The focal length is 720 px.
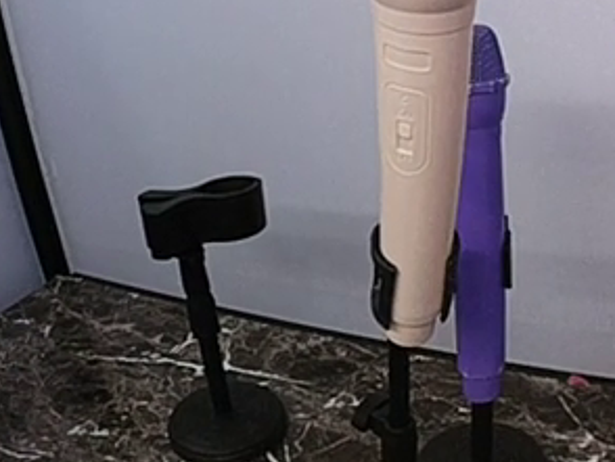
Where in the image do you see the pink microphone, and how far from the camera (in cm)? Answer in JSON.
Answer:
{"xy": [417, 76], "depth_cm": 23.8}

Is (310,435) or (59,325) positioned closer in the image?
(310,435)

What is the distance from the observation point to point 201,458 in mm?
604

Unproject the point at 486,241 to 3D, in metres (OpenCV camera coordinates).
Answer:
(0.104, 0.007, 0.409)

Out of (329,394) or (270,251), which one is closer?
(329,394)

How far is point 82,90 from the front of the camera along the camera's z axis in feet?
2.784

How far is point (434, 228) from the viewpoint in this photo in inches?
11.45

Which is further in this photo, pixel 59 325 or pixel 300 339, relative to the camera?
pixel 59 325

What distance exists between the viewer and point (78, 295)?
0.919 m

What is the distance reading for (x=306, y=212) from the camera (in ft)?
2.469

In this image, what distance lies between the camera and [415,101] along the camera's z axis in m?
0.246

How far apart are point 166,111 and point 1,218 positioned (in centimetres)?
33.2

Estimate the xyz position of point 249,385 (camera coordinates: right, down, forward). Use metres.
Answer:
(-0.054, 0.149, 0.680)

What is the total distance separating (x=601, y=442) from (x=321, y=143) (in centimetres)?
38.6

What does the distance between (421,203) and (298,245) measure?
0.501m

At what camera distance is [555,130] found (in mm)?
581

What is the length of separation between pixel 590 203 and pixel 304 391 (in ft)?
1.046

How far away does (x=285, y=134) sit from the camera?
72.3 centimetres
